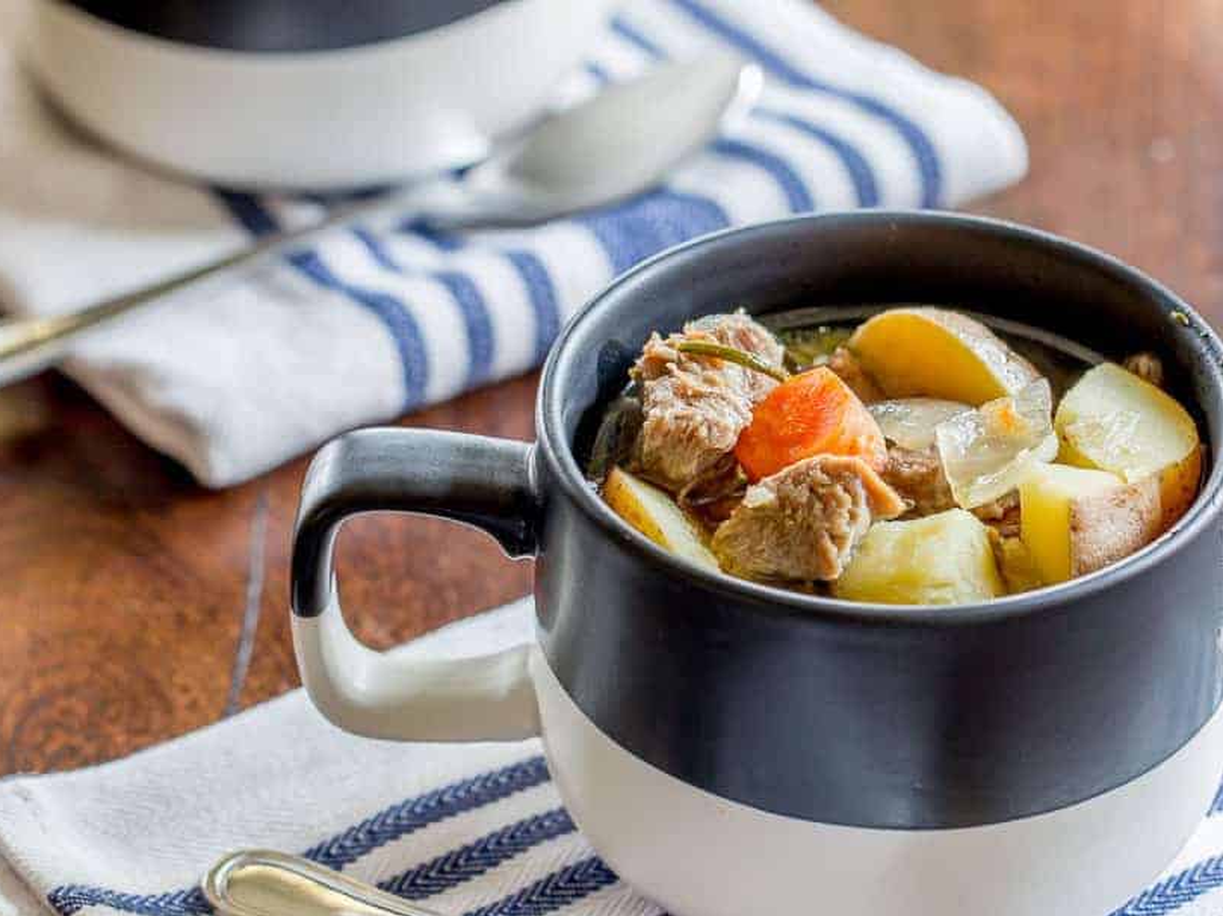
Operator: What's the minimum gripper opening that fits around the chunk of cooked meat located at [805, 520]?
Robot: 1.8 centimetres
Operator: What's your best estimate of how long the chunk of potato located at [938, 357] is?
Robot: 3.1 centimetres
Operator: If you measured the chunk of cooked meat located at [805, 520] with a tape, what would you get along its longest side?
Robot: 2.7 centimetres
